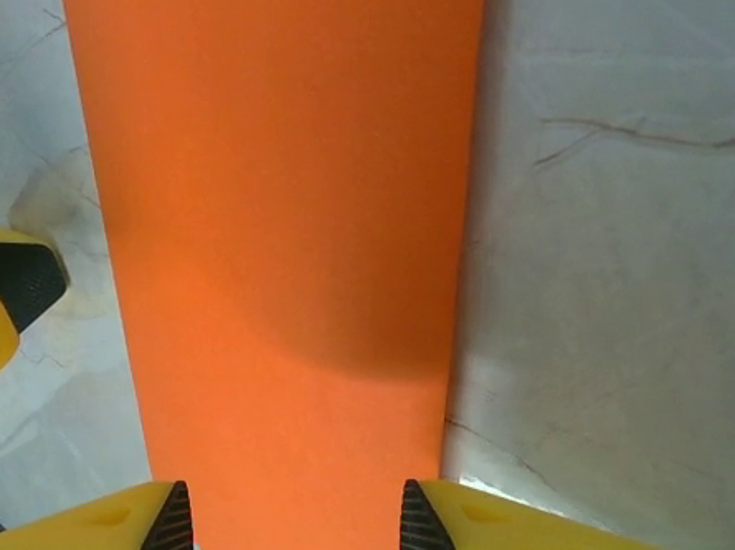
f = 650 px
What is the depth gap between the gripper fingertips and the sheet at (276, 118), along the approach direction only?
3.5 cm.

